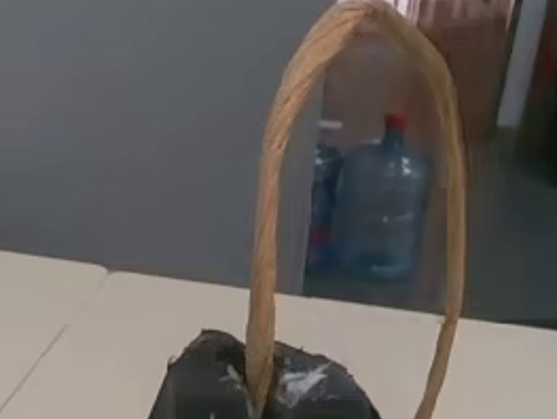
camera depth of point 318,379: 7.9 cm
straight-line distance point 62,318 to point 45,394: 9.8 cm
sensor-to-point 45,394 distance: 49.5 cm
point 62,318 depth value: 58.5 cm
